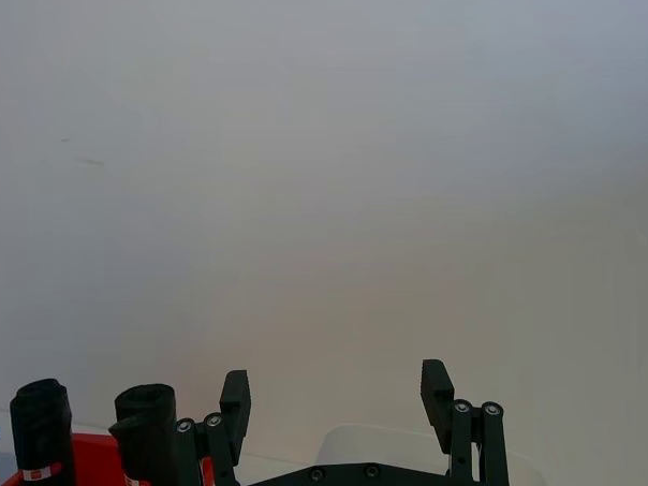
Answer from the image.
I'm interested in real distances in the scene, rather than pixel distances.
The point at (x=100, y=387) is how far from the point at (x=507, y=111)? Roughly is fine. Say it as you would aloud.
five hundred eighty-one millimetres
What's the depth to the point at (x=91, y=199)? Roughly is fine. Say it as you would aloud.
four hundred ninety-five millimetres
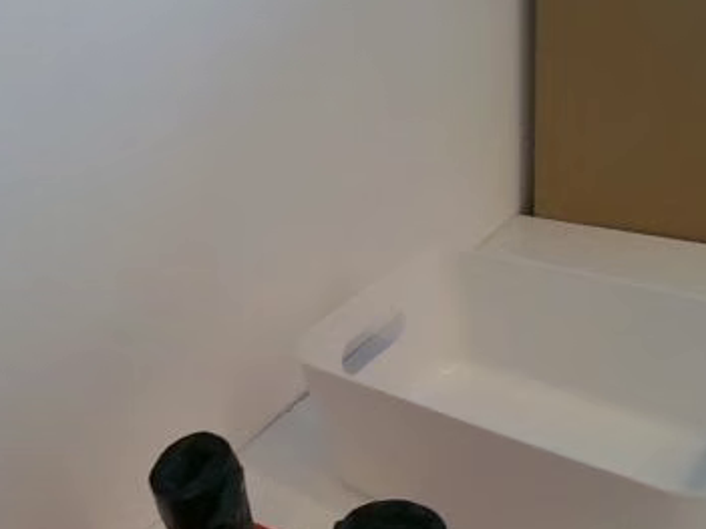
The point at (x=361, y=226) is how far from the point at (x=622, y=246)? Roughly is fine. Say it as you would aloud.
three hundred thirty-eight millimetres
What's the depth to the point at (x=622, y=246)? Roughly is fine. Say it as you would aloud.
eight hundred ninety-six millimetres
